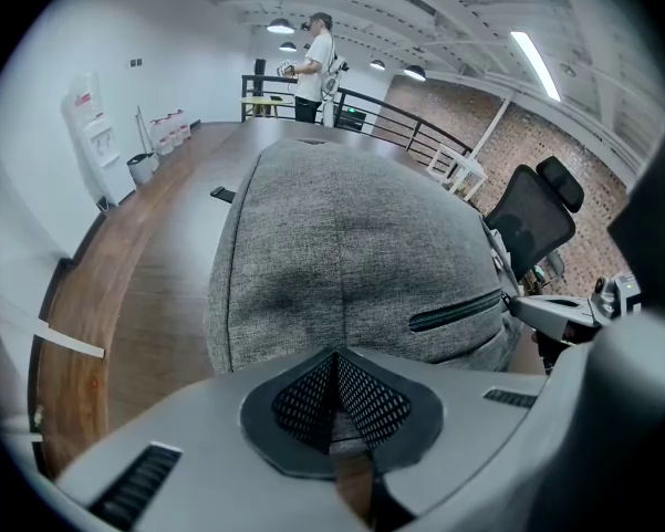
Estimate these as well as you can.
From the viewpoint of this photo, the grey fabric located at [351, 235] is 4 inches away.
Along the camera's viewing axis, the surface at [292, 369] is 3 inches out.
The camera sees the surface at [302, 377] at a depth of 3 inches.
